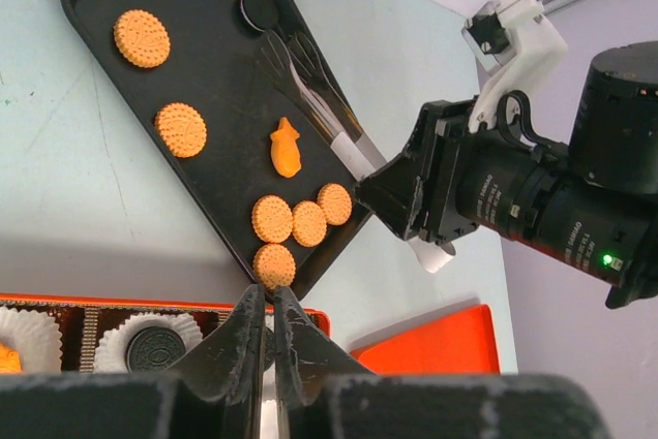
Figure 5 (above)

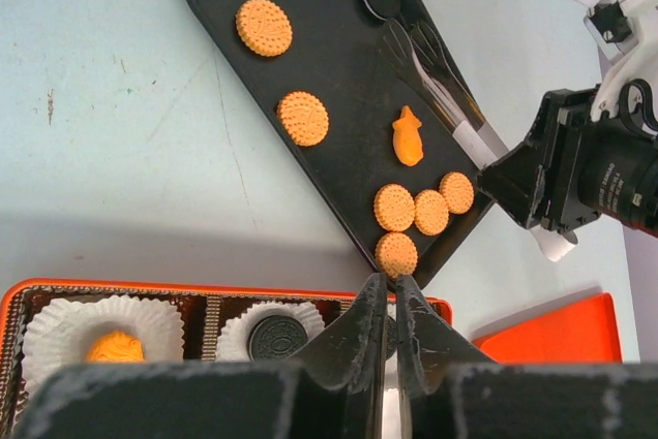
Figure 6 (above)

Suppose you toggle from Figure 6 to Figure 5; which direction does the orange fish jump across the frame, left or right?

left

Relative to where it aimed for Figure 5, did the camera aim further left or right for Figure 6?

left

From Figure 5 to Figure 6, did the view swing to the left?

yes

